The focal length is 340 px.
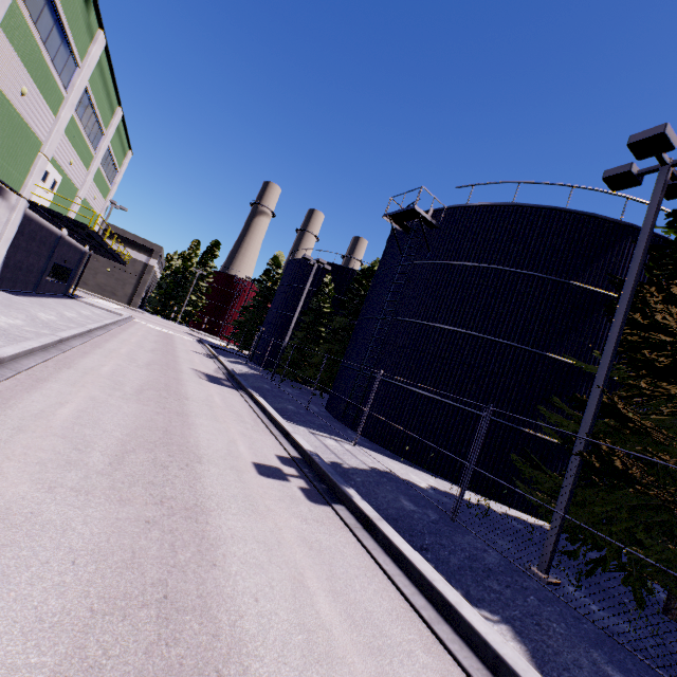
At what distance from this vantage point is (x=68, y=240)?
26.7 metres

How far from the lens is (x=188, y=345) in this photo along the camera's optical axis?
29969 millimetres

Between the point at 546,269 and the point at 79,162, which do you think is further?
the point at 79,162

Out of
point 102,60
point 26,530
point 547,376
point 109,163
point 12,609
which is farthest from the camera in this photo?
point 109,163

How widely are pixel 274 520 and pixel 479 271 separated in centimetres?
1339

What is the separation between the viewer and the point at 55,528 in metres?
3.73

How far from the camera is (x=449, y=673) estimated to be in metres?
3.79

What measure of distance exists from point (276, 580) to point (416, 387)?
38.6ft

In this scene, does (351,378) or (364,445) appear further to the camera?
(351,378)

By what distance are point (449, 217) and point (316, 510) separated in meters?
15.1

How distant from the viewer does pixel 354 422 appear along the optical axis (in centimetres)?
1655

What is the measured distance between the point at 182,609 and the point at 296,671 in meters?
1.23

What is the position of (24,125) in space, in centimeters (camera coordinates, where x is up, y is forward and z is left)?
(970, 1541, 1427)

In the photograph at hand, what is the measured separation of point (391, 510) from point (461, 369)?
7773 millimetres

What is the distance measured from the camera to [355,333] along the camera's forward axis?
20875mm

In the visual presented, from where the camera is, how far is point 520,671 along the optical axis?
12.5 feet

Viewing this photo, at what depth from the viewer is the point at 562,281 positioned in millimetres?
13734

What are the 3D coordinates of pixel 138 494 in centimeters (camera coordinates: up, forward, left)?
(-227, 493, 292)

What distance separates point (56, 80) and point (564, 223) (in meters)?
24.4

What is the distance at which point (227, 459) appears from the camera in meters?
7.50

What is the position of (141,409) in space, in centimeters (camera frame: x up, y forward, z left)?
(-181, 859, 500)

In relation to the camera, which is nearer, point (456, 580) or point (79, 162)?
point (456, 580)

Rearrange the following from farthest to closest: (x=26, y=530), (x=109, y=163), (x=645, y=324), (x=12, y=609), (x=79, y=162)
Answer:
(x=109, y=163) > (x=79, y=162) > (x=645, y=324) > (x=26, y=530) > (x=12, y=609)
